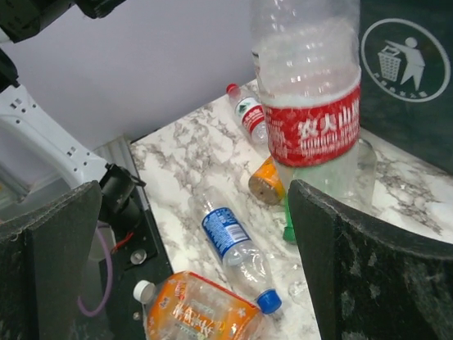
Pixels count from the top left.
Does the orange bottle @ [187, 307] lie closer than 20 centimetres to the tips of the claw? (Y/N)
N

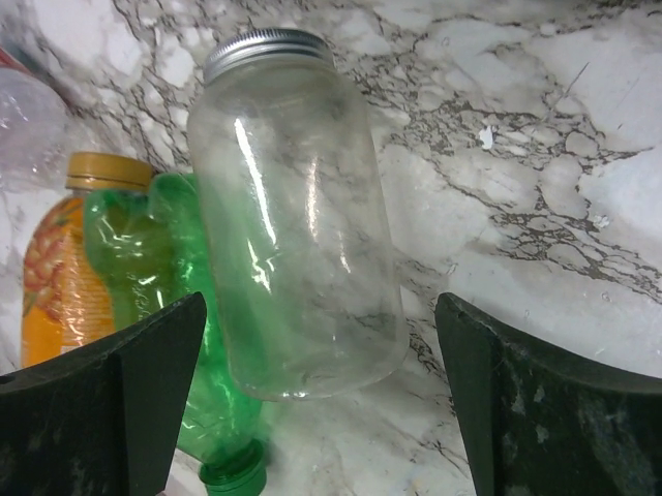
Does the orange bottle @ [67, 314] lie closer than 5.6 centimetres to the tips of the claw? (Y/N)
N

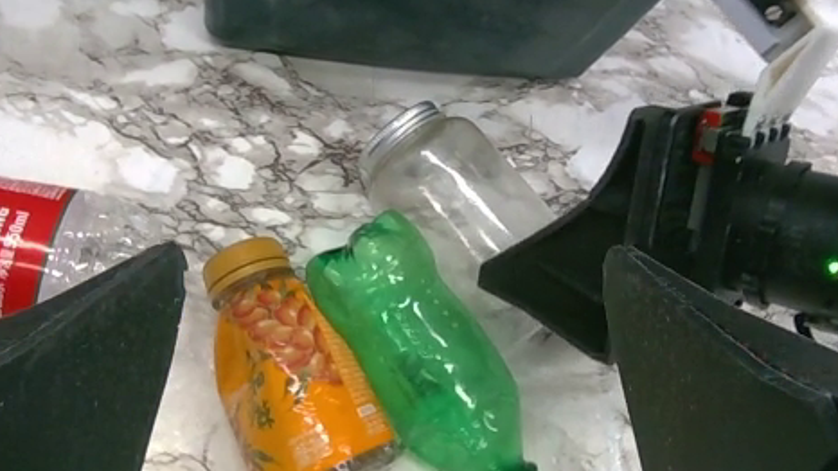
Does the green bottle @ [441, 380] lie closer than 10 centimetres to the tips of the claw? (Y/N)
N

